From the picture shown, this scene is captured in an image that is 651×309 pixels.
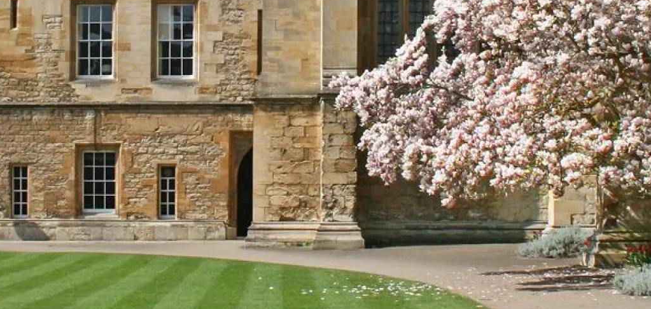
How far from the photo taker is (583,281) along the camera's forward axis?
20.0 meters

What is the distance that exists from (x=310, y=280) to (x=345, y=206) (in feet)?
26.9

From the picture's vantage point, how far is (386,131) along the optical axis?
79.9 feet

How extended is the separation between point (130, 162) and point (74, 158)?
1361 millimetres

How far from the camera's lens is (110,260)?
25.2 meters

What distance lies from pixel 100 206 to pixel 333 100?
337 inches

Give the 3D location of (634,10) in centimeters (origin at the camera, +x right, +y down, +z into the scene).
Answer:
(416, -195, 1993)

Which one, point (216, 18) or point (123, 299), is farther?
point (216, 18)

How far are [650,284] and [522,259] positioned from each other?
732 centimetres

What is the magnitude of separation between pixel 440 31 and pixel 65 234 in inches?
570

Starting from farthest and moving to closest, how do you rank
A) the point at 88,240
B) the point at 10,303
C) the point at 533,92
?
the point at 88,240 → the point at 533,92 → the point at 10,303

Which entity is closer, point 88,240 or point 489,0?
point 489,0

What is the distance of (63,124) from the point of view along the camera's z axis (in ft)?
113

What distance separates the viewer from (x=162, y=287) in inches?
759

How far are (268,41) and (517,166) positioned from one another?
11177 mm

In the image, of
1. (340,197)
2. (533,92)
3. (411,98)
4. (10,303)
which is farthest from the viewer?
(340,197)

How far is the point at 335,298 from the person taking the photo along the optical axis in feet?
57.9

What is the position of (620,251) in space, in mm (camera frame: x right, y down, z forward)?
(4329, 1420, 21847)

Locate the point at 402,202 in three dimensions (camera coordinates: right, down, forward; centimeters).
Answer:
(156, 97, 2990)

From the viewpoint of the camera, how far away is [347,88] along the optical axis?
25913 millimetres

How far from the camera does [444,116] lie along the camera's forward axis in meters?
23.6

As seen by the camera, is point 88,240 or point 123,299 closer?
point 123,299

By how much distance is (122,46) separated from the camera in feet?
113
